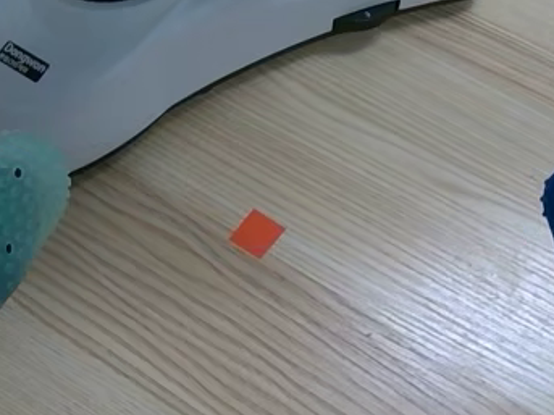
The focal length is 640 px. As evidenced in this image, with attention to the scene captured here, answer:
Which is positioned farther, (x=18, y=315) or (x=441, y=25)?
(x=441, y=25)

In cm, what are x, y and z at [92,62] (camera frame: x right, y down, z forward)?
(-7.8, -6.3, 27.8)

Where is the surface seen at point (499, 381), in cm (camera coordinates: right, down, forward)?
(9.9, 7.7, 27.5)

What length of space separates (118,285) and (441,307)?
5.81 inches

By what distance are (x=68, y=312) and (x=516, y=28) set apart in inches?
11.55

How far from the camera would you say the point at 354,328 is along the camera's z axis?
28.7cm

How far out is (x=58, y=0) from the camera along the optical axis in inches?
11.13

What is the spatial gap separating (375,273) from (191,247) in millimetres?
87

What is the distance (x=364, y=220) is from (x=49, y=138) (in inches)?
5.84

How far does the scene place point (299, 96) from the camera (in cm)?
34.5

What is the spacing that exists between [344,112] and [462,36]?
0.307 ft

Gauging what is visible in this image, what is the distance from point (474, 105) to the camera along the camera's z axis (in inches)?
13.46

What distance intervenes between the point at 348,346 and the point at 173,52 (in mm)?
155

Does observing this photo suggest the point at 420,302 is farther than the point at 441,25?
No

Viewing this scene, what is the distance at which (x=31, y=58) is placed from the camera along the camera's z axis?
0.927 feet

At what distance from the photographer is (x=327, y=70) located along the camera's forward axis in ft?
1.158

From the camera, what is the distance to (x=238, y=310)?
0.957 ft

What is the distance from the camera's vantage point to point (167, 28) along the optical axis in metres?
0.284

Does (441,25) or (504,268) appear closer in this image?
(504,268)

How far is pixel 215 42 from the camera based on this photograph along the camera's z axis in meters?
0.306

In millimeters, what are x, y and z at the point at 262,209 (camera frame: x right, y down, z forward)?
(-6, 0, 314)
